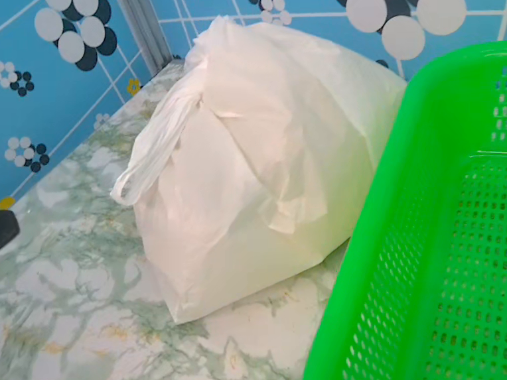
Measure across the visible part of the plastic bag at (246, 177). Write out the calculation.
Physical size ~ 26.5 cm
Edge pixels: (180, 322), (312, 36)
Size in the image = sqrt((312 - 180)**2 + (322 - 36)**2) = 315 px
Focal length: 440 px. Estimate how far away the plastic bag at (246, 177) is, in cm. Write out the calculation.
Depth = focal length * physical size / size in the image = 440 * 26.5 / 315 = 37.0 cm
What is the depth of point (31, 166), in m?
0.736
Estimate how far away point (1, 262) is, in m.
0.561
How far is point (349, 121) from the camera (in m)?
0.378
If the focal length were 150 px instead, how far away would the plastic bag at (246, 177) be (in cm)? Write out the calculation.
Depth = focal length * physical size / size in the image = 150 * 26.5 / 315 = 12.6 cm
